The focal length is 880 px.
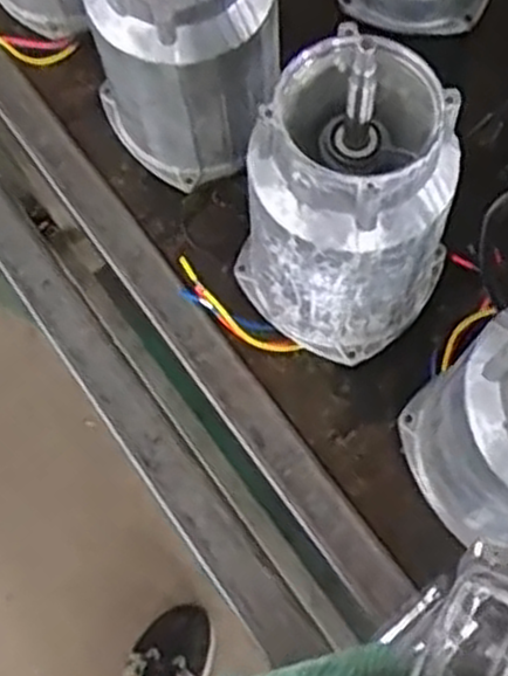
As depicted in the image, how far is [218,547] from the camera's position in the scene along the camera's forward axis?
0.61 meters

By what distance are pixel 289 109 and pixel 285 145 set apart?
0.04 metres

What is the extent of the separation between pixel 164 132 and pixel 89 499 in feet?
3.59

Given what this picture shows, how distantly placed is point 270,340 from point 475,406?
0.710 feet

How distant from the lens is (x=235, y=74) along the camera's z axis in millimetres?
558

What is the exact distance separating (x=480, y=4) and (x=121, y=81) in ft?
1.06

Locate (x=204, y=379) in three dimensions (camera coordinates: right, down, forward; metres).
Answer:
(-0.036, 0.029, 0.643)

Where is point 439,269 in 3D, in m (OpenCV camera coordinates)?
(0.135, -0.051, 0.634)

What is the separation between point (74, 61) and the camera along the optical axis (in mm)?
716

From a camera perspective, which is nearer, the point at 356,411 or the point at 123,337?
the point at 356,411

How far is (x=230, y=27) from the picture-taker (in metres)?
0.51

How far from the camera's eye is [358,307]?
55.6cm

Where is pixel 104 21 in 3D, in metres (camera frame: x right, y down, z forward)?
(-0.090, -0.191, 0.518)

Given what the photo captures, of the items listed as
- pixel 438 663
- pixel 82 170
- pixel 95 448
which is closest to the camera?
pixel 438 663

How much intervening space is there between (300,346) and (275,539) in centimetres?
73.6

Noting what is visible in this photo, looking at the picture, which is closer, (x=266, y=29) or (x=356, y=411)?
(x=266, y=29)

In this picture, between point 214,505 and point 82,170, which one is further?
point 82,170

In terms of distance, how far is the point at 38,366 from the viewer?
1637mm

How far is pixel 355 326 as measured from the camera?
59.0 cm

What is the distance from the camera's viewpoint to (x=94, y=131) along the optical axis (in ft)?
2.29

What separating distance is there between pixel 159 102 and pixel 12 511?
3.826 feet

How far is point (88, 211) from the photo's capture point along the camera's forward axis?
684mm

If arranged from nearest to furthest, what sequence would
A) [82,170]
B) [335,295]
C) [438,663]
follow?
[438,663], [335,295], [82,170]
